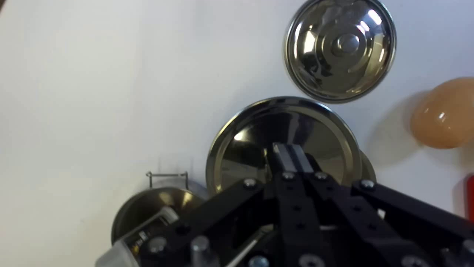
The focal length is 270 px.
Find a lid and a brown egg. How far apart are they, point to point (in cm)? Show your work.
Lid: pixel (341, 38), depth ≈ 22.9 cm
Brown egg: pixel (441, 124), depth ≈ 20.7 cm
Difference across the image ≈ 10.0 cm
Depth difference = 22.9 − 20.7 = 2.2 cm
Distance = √(difference across the image² + depth difference²) = √(10.0² + 2.2²) = 10.2 cm
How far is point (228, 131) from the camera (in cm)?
17.9
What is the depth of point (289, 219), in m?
0.093
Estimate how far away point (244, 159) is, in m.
0.184
